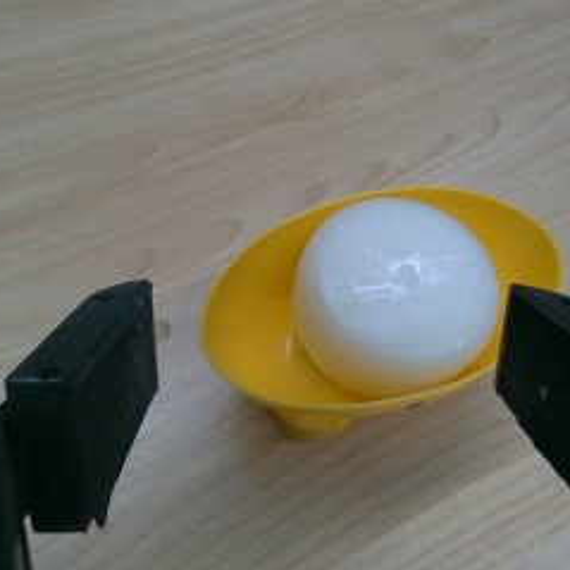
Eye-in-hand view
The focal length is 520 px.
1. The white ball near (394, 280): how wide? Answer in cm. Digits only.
6.3
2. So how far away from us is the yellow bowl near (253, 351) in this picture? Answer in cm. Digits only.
17.6
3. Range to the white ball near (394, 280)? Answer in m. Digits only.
0.159
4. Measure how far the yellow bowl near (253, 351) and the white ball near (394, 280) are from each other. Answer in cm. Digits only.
5.3
